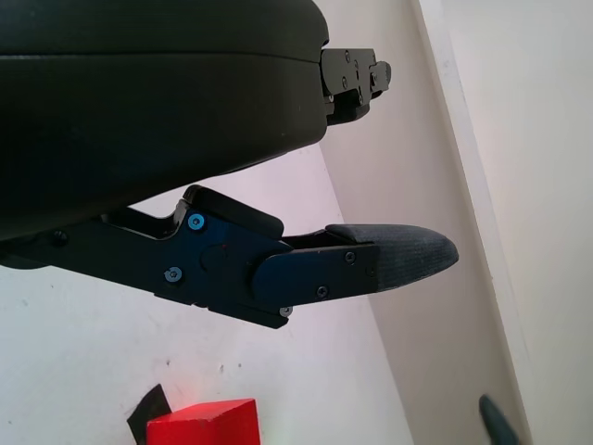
Input: Range to pixel (148, 364), in centimetres? Answer in JSON.
Output: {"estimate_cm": 20.9}
Input: Looking at this photo, what's the depth of pixel (415, 386), in centimetres? Answer in JSON.
Output: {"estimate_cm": 66.5}
Input: pixel (566, 154) vs pixel (108, 342), which is further away
Answer in JSON.
Output: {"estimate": "pixel (566, 154)"}
Input: Need to know if pixel (296, 425) is further from the camera than pixel (564, 349). Answer in JSON.
Output: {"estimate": false}
Input: Say the depth of pixel (472, 86). (Unit: centimetres) Answer in JSON.
Output: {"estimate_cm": 55.7}
